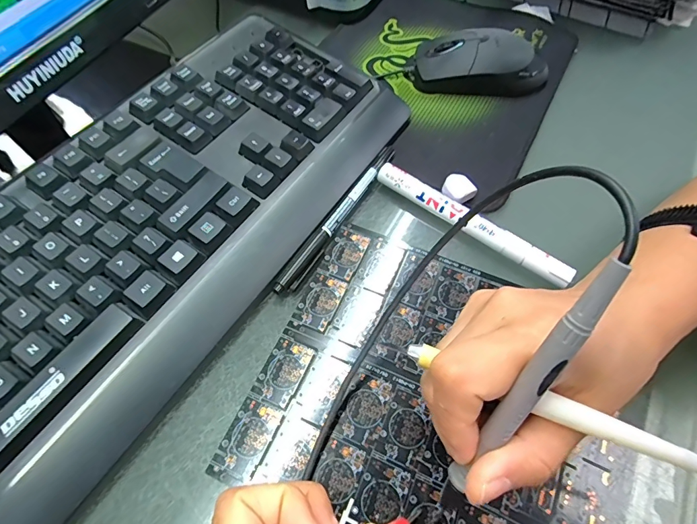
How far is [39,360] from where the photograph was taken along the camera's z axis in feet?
0.679

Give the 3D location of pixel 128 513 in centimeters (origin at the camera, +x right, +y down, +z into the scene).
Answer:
(-10.7, 12.2, 20.5)

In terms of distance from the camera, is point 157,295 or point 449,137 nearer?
point 157,295

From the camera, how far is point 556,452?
15.9cm

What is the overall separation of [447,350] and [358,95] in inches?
8.87

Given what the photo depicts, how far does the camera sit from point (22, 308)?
217mm

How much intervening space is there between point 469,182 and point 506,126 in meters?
0.079

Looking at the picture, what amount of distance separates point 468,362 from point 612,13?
0.440 m

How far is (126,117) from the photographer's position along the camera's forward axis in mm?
279

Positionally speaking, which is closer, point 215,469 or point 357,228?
point 215,469

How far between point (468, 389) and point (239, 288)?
0.494 feet

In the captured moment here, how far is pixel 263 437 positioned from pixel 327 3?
37.6cm

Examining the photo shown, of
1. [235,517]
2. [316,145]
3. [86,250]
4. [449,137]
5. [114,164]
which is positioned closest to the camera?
[235,517]

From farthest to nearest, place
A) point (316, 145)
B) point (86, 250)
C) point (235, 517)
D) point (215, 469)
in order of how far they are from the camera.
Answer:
point (316, 145)
point (86, 250)
point (215, 469)
point (235, 517)

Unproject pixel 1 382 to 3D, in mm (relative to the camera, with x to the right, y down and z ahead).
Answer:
(-166, 58, 201)

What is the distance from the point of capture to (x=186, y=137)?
0.277m

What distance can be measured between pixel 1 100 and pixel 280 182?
0.161 m

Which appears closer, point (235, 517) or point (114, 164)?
point (235, 517)

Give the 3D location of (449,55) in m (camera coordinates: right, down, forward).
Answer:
(0.084, -0.172, 0.346)

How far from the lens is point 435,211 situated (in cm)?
28.6

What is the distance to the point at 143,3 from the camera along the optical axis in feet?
0.968

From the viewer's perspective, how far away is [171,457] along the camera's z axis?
0.713 ft

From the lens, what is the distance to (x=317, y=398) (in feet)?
0.746
